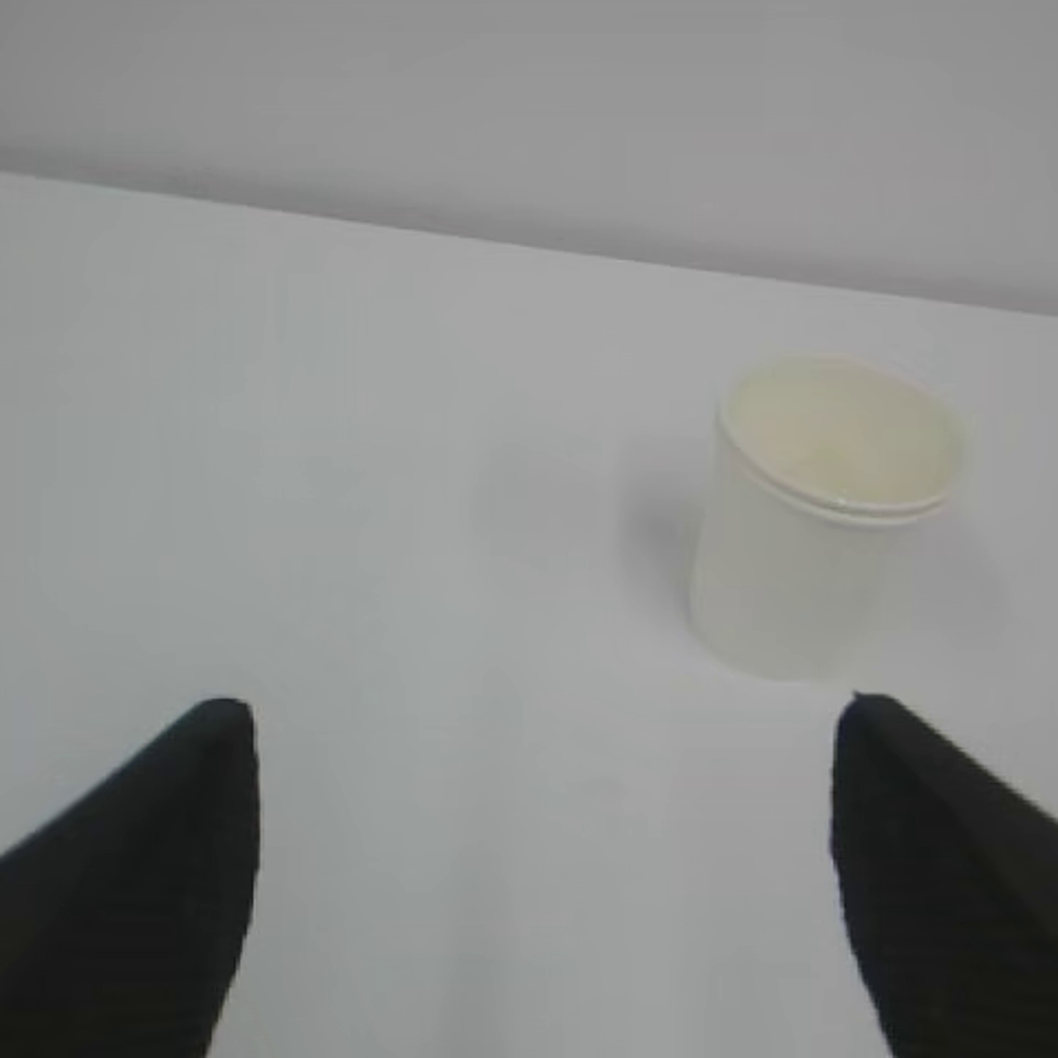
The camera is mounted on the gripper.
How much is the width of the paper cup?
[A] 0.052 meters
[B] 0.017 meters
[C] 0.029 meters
A
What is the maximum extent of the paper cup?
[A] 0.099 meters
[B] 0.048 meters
A
